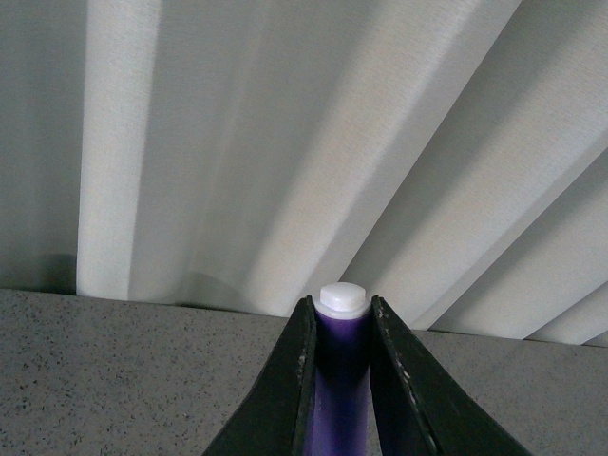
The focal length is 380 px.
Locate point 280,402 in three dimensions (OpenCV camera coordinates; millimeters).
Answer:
(-4, 28, 64)

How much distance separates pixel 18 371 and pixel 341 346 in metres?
0.283

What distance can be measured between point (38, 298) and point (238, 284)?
178 mm

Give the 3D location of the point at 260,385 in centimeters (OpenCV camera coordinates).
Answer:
(-0.8, 2.7, 6.8)

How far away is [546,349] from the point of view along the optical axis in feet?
1.734

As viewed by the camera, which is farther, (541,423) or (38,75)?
(541,423)

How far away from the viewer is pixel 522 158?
11.90 inches

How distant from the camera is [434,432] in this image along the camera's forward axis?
0.059 meters

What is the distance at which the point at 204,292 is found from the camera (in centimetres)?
39.9

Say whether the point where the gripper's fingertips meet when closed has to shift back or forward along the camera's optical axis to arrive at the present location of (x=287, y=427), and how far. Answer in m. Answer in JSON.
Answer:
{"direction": "back", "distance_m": 0.043}

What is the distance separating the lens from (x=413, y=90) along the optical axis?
235 mm

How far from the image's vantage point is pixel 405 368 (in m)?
0.072

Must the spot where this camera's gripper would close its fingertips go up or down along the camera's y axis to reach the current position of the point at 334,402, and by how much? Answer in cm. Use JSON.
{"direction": "down", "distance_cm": 2.0}

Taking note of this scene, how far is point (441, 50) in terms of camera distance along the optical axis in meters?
0.219

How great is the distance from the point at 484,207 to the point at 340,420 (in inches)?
11.40

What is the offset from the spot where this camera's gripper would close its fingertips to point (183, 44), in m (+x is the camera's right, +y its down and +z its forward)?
(-0.074, -0.123, 0.101)

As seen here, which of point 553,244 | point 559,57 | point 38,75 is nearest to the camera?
point 38,75

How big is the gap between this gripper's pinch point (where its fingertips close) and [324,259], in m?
0.237

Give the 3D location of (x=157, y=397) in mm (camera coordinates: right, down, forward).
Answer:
(-111, 125, 286)

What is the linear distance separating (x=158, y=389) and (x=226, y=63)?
0.794ft

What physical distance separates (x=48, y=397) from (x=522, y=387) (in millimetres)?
485

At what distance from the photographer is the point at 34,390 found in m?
0.259

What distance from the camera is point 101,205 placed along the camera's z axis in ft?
0.876

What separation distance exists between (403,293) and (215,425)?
23.3cm

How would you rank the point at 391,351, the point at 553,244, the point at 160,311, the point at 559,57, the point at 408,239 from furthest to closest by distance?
the point at 553,244
the point at 408,239
the point at 160,311
the point at 559,57
the point at 391,351

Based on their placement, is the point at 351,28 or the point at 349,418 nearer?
the point at 349,418

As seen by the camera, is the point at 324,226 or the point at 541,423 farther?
the point at 541,423
